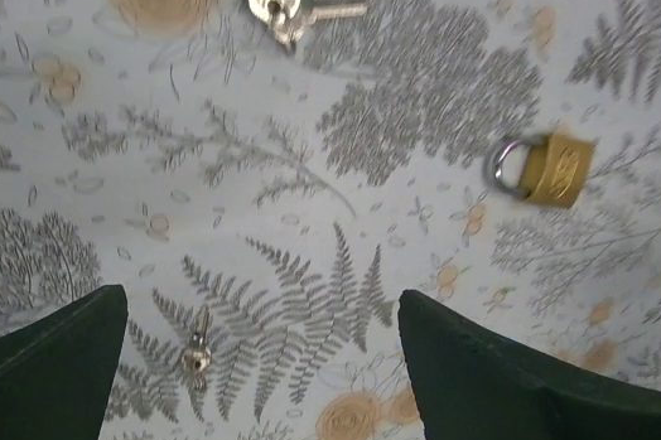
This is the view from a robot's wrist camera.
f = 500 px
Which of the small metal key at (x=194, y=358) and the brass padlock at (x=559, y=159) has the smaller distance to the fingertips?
small metal key
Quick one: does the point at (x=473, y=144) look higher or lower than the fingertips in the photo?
higher
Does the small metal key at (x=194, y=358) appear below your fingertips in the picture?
yes
